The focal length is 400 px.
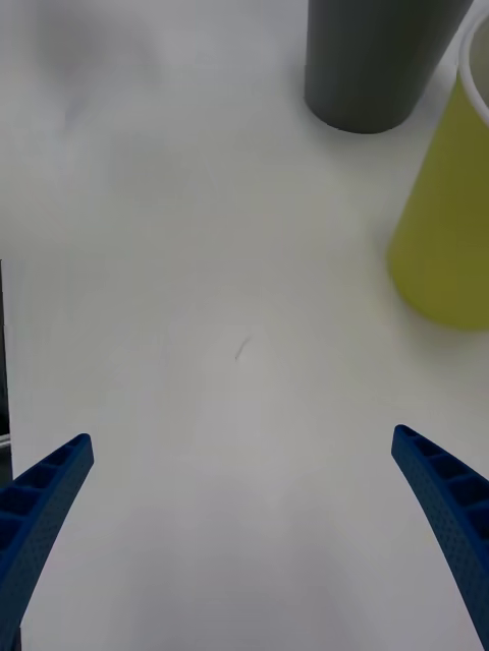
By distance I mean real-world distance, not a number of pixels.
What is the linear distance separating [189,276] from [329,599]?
32.5 cm

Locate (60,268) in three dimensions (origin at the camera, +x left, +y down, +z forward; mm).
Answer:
(189, -64, 420)

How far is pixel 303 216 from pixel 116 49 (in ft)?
1.257

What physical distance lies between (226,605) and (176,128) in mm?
528

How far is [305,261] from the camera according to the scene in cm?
44.9

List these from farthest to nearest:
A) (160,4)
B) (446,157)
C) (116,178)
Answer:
(160,4) > (116,178) > (446,157)

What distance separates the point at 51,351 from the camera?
38.3 cm

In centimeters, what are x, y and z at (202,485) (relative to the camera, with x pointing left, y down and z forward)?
(3.3, 13.8, 35.0)

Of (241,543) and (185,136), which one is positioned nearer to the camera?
(241,543)

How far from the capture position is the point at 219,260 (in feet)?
1.453

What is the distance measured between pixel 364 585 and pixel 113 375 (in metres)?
0.285

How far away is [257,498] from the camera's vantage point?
1.147 feet

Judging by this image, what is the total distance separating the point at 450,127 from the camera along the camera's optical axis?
0.914ft

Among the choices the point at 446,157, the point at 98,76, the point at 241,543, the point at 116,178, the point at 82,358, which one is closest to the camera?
the point at 446,157

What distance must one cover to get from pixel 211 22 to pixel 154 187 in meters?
0.339

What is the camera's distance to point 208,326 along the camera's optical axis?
1.349 feet

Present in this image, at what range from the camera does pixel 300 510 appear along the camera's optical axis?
1.145ft

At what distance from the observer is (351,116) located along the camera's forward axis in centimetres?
50.3

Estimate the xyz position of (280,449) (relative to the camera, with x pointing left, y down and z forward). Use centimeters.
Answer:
(-3.7, 11.1, 36.8)

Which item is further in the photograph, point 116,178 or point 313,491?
point 116,178

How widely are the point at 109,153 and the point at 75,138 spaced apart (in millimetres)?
48

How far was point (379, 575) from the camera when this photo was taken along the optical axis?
1.094 ft

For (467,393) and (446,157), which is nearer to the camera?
(446,157)
